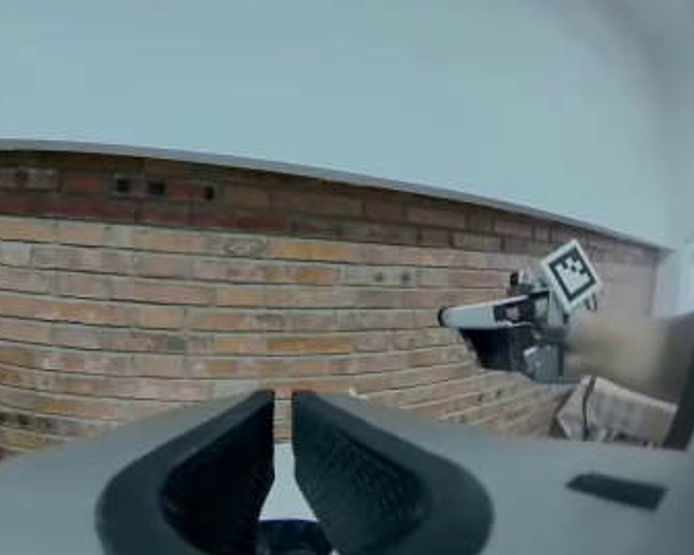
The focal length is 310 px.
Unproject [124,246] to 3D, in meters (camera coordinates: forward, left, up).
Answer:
(0.558, 0.475, 0.059)

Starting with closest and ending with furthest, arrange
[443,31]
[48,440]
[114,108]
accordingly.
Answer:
[114,108] < [48,440] < [443,31]

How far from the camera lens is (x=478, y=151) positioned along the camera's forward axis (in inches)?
31.32

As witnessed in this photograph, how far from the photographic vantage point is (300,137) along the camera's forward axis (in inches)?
22.36

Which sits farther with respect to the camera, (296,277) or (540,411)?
(540,411)

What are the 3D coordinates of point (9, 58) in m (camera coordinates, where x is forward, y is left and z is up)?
(0.274, 0.611, 0.408)

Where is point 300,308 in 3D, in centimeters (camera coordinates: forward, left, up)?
(76.2, 11.2, -7.7)

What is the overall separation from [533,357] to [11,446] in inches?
43.15

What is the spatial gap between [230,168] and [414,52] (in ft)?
1.793

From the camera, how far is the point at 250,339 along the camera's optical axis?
0.713 metres

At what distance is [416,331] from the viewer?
93.3 cm

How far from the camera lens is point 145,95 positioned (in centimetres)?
42.1

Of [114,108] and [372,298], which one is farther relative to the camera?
[372,298]

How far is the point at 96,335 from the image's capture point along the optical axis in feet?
1.797

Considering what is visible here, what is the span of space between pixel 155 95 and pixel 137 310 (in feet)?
1.505

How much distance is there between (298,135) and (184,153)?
22.5 centimetres

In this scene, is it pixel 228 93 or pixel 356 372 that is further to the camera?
pixel 356 372

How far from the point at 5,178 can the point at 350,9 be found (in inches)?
35.57

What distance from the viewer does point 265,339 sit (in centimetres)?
73.0

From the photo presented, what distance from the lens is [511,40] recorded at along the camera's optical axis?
860mm

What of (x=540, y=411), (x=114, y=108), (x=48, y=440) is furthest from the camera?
(x=540, y=411)

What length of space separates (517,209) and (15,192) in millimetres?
1347

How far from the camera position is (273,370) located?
74.8 cm
